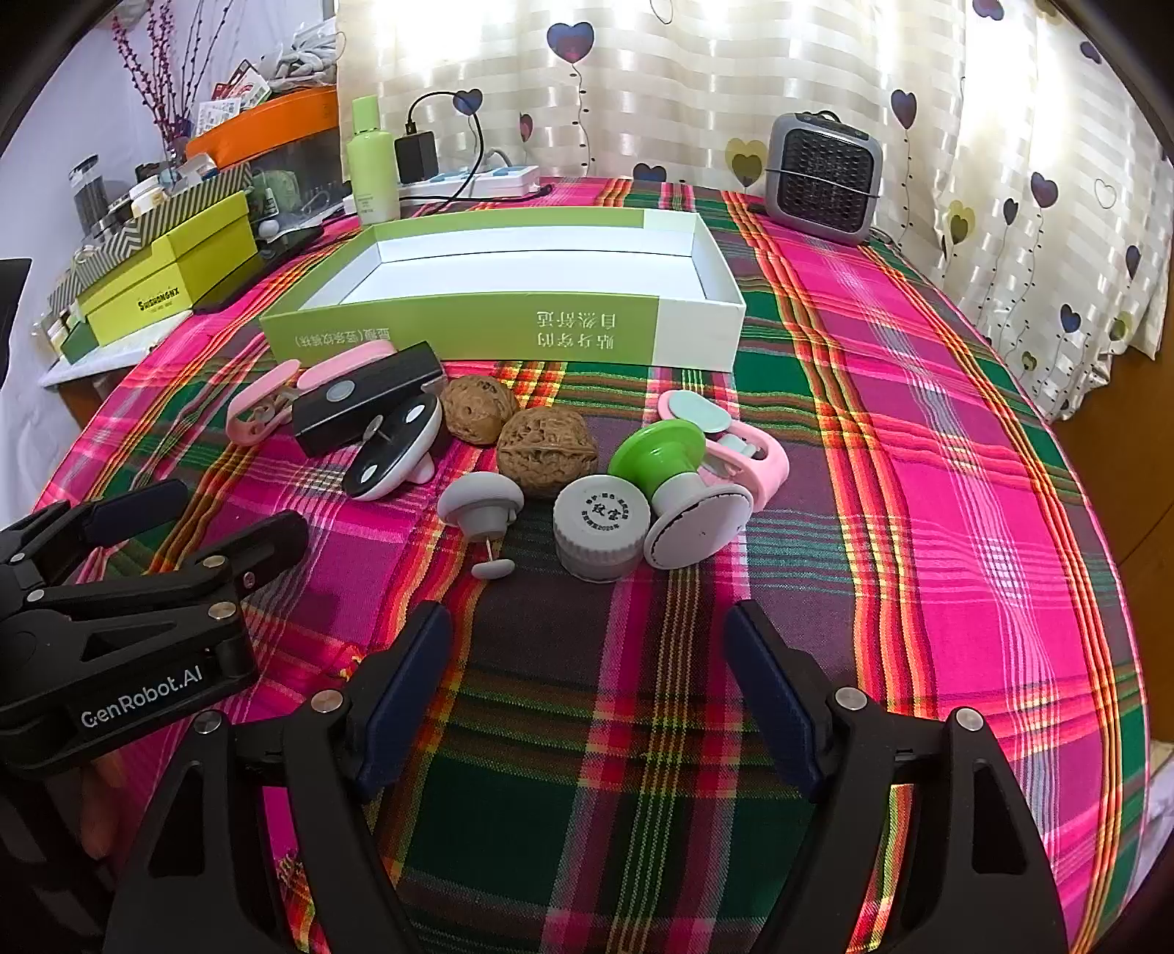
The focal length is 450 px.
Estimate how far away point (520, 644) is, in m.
0.117
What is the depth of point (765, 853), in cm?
7.7
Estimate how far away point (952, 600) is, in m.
0.117
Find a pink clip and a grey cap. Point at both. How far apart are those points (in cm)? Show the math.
Pink clip: pixel (261, 410), depth ≈ 16.5 cm
Grey cap: pixel (602, 525), depth ≈ 12.0 cm
Gap in the image plane ≈ 15.8 cm
Depth gap = 16.5 − 12.0 = 4.5 cm
Total distance = √(gap in the image plane² + depth gap²) = √(15.8² + 4.5²) = 16.4 cm
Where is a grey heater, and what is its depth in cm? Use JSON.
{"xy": [821, 175], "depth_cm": 31.3}
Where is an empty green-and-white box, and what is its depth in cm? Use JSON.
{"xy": [469, 330], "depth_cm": 18.7}
